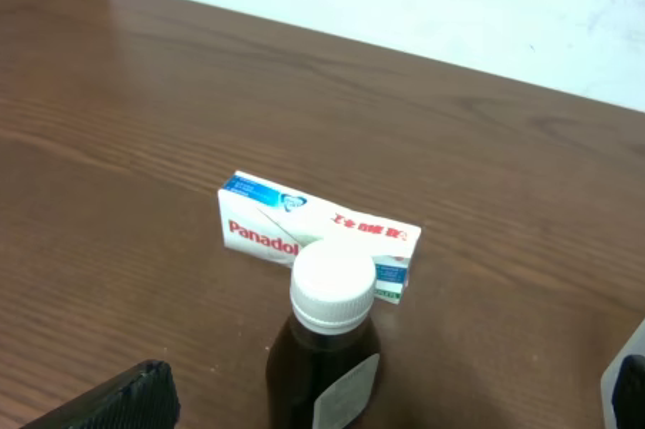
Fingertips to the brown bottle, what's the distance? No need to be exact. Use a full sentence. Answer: The straight-line distance between the gripper tips and the brown bottle is 3 inches.
